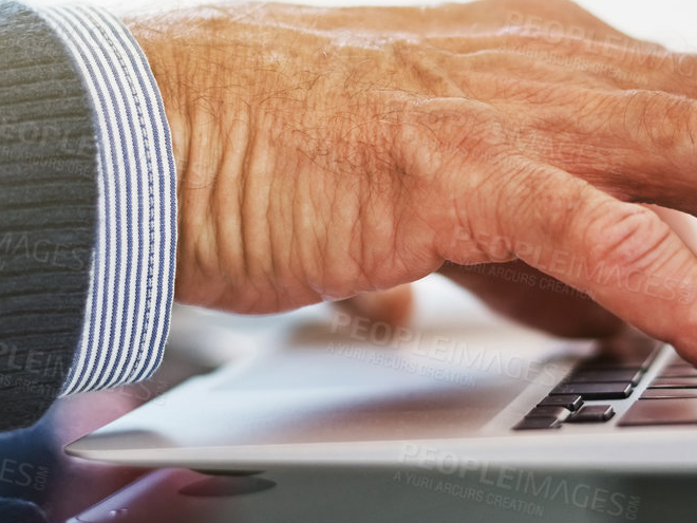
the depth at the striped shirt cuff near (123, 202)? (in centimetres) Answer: 30.3 centimetres
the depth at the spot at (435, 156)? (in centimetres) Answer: 32.6 centimetres
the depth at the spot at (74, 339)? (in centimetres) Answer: 30.0 centimetres
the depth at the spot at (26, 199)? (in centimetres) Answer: 29.5 centimetres
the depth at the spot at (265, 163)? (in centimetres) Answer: 32.9 centimetres
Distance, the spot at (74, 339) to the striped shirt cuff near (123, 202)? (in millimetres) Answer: 30 millimetres
